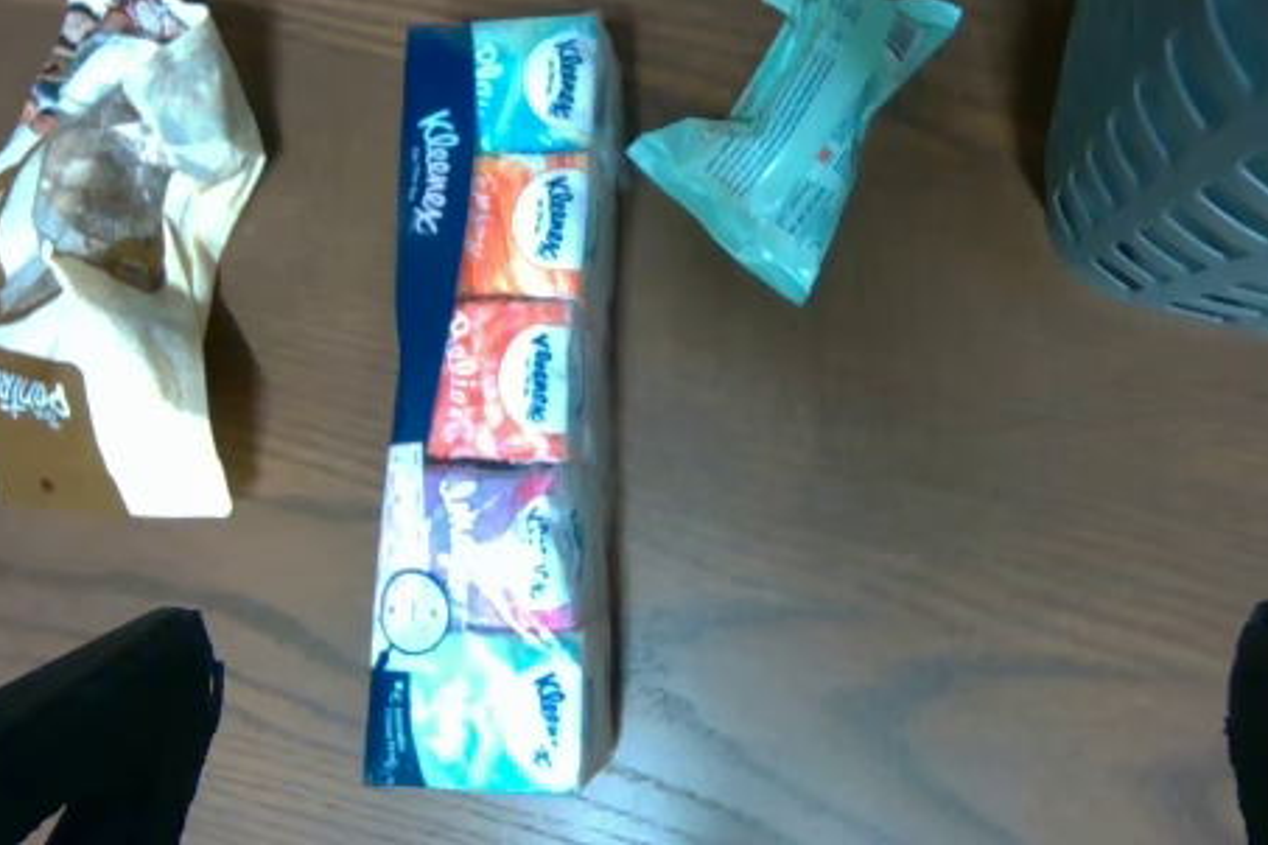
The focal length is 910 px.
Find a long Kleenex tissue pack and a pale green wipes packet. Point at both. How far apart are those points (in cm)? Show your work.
Long Kleenex tissue pack: pixel (488, 686), depth ≈ 29.2 cm
Pale green wipes packet: pixel (757, 169), depth ≈ 33.2 cm
Offset in the image plane ≈ 19.6 cm
Depth offset = 33.2 - 29.2 = 4.0 cm
Straight-line distance = √(offset in the image plane² + depth offset²) = √(19.6² + 4.0²) = 20.0 cm
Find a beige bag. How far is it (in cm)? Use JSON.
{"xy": [65, 423], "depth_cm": 33.6}
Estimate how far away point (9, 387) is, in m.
0.34
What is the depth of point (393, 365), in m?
0.37
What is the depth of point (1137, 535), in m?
0.33
